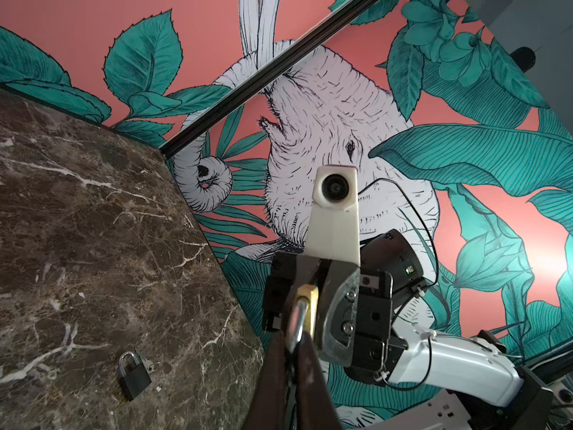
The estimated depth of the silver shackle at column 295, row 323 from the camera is 92 millimeters.
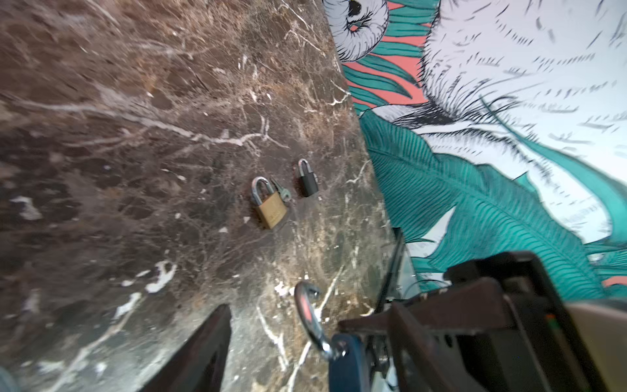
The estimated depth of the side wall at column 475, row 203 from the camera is 588 millimeters.
